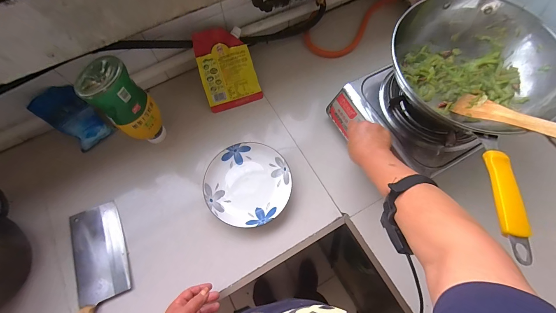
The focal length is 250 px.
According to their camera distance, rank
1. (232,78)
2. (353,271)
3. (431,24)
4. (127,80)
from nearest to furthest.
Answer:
1. (127,80)
2. (431,24)
3. (232,78)
4. (353,271)

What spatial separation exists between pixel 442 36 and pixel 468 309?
0.611m

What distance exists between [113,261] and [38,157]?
0.351 m

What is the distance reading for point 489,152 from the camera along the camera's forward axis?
399 mm

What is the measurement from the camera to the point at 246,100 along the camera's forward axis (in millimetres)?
703

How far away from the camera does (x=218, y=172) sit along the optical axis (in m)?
0.609

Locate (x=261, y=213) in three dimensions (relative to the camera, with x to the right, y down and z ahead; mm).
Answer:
(-38, 128, 577)

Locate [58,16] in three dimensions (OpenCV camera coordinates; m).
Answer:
(-0.357, -0.227, 0.413)

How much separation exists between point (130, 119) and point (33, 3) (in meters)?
0.219

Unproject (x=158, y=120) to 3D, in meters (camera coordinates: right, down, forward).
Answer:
(-0.284, -0.087, 0.605)

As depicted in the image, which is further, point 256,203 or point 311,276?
point 311,276

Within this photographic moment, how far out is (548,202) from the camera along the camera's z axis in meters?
0.623

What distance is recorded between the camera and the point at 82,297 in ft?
1.756

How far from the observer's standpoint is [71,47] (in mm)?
468

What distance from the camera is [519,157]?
67.9cm

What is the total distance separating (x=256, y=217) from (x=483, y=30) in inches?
25.89

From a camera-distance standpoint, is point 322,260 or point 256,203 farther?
point 322,260

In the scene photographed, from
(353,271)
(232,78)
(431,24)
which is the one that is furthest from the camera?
(353,271)

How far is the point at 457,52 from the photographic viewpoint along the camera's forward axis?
0.587 metres

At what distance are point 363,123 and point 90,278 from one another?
2.165 feet

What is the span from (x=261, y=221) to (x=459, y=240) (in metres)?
0.380

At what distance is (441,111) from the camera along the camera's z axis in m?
0.536

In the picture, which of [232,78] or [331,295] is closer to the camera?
[232,78]
